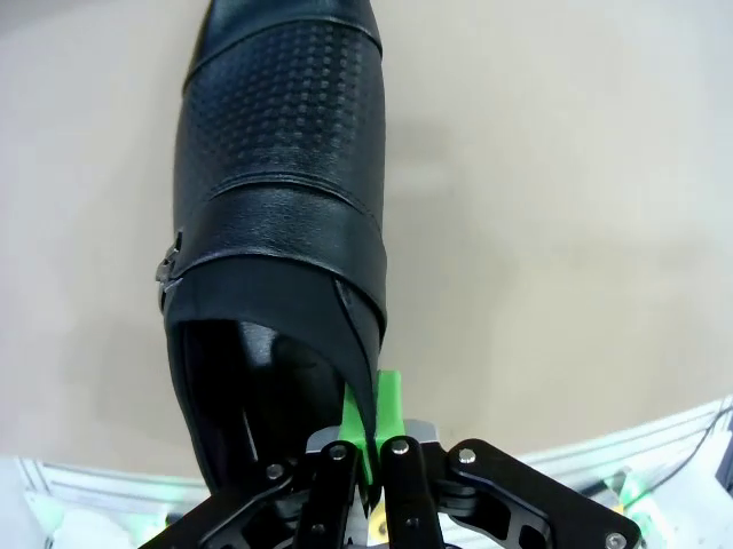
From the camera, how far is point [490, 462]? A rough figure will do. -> approx. 4in
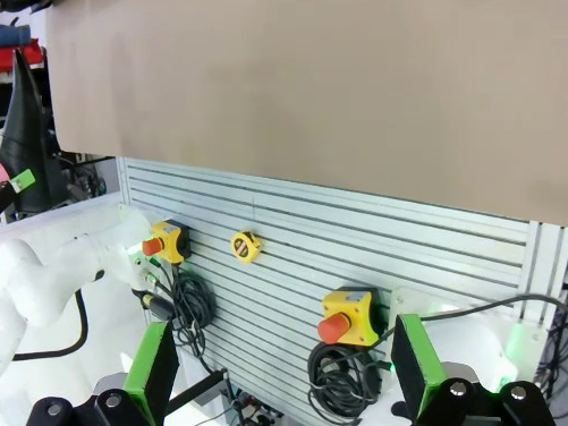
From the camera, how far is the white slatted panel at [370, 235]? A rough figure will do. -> approx. 24in
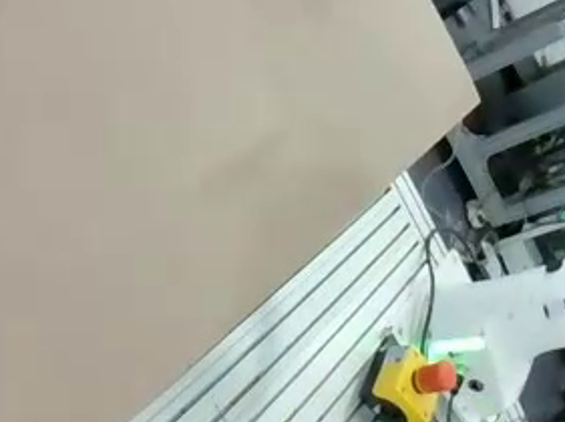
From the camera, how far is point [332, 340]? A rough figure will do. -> approx. 34in
